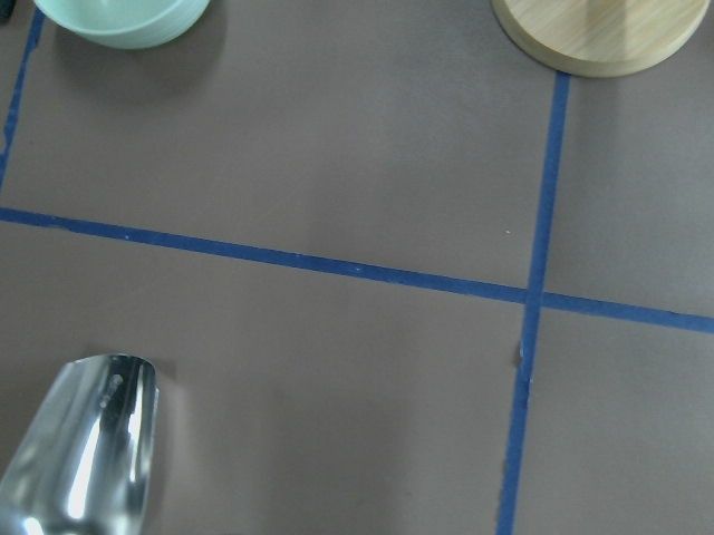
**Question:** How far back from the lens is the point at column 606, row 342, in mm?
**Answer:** 326

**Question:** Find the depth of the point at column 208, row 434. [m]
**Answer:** 0.344

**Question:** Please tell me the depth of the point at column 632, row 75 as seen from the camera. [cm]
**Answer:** 34.4

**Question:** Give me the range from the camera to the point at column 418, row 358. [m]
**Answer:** 0.336

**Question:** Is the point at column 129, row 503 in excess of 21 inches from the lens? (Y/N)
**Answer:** N.

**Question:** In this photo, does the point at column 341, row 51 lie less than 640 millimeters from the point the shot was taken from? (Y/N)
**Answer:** Y.

